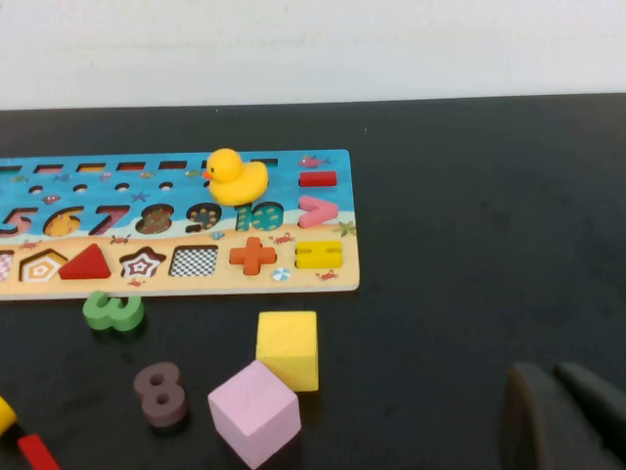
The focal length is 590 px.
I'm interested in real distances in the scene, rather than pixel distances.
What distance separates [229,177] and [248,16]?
0.206 meters

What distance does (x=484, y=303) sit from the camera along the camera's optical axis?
1.235 feet

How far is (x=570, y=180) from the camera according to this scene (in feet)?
1.544

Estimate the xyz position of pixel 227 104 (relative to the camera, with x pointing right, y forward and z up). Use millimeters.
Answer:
(-82, 622, 145)

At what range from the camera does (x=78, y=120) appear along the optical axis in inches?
23.10

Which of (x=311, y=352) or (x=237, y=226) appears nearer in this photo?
(x=311, y=352)

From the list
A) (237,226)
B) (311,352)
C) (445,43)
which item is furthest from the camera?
(445,43)

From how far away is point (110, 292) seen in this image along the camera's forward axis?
403mm

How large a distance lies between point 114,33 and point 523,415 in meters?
0.590

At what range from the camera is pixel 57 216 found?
476mm

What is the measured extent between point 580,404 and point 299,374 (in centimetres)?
23.7

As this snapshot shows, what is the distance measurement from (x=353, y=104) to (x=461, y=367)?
31.5 cm

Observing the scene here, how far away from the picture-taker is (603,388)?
0.099 m

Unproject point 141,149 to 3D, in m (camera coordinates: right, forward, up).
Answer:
(-0.151, 0.546, 0.085)

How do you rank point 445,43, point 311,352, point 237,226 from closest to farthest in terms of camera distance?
1. point 311,352
2. point 237,226
3. point 445,43

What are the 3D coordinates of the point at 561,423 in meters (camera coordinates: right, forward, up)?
(0.038, 0.088, -0.027)

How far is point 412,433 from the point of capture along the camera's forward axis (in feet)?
1.025

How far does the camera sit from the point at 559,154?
0.498 meters

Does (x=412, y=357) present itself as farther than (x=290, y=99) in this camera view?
No

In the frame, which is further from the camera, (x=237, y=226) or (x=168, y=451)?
(x=237, y=226)

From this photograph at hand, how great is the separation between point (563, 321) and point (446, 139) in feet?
0.703

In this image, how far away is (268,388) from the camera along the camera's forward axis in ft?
0.972

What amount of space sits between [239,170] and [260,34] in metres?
0.195
